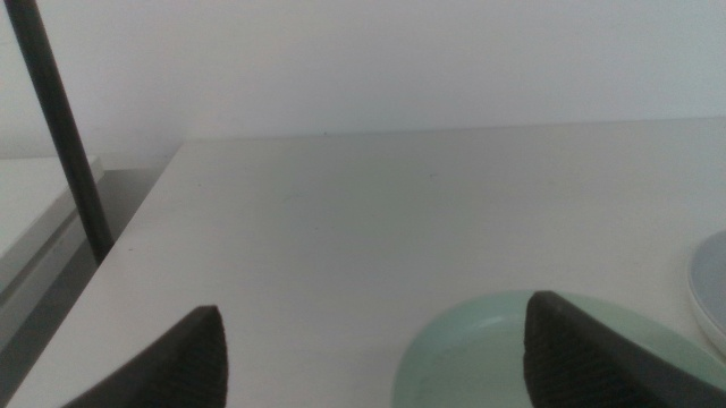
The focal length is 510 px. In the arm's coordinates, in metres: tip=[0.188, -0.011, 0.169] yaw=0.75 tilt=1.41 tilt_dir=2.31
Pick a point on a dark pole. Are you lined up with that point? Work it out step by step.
Dark pole: pixel (62, 136)
Where the gripper would land if lowered vertically: below the picture
Offset right in the picture ≈ -0.220 m
Offset up in the picture ≈ 0.266 m
Picture right, in the arm's axes = (cos(yaw), sin(yaw)) = (cos(0.75), sin(0.75)) = (0.732, 0.682)
Picture up, in the arm's axes = (-sin(yaw), cos(yaw)) = (-0.682, 0.732)
Move = offset right * picture right + offset up * picture up = -0.220 * (0.732, 0.682) + 0.266 * (-0.682, 0.732) = (-0.342, 0.045) m
Target = tip + move = (0.188, -0.011) + (-0.342, 0.045) = (-0.154, 0.034) m
Distance to move = sqrt((-0.342)^2 + 0.045^2) = 0.345 m
Lined up (within 0.02 m)? 0.345 >= 0.02, so no
